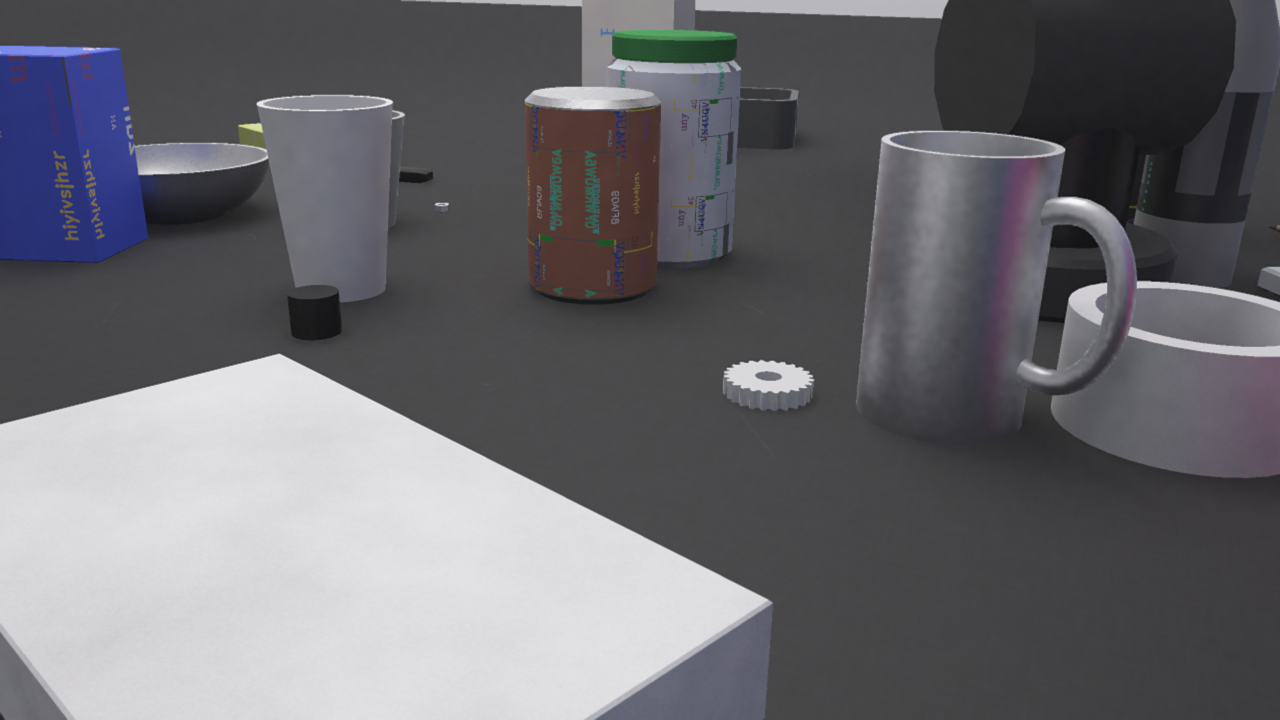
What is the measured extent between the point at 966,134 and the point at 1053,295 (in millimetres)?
158

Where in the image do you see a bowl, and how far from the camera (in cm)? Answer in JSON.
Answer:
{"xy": [197, 187], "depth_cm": 70.1}

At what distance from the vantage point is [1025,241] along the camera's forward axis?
38.6cm

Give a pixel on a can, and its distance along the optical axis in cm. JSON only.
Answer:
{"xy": [592, 193], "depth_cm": 55.0}

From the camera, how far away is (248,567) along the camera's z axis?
0.254m

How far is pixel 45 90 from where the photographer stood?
60.1 centimetres

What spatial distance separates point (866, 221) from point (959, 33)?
0.215 metres

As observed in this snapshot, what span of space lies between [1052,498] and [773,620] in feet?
0.436

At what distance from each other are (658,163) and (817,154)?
21.18 inches

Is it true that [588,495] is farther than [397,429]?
Yes

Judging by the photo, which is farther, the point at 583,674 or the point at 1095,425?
the point at 1095,425

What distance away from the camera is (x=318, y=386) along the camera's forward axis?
0.364 m

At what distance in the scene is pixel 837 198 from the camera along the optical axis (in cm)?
86.2

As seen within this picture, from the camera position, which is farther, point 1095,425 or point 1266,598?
point 1095,425

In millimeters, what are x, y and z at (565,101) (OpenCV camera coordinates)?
(-38, -133, 539)

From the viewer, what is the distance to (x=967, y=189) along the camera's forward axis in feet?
1.238

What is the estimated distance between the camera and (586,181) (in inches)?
21.56

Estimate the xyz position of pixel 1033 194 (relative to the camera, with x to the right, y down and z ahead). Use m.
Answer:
(0.143, -0.060, 0.380)

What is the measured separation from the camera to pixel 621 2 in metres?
0.997
